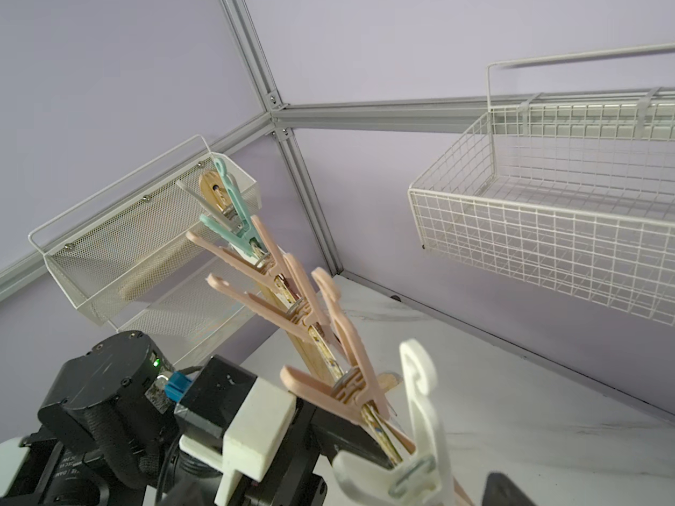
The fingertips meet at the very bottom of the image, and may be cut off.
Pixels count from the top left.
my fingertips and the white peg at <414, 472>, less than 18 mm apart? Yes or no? no
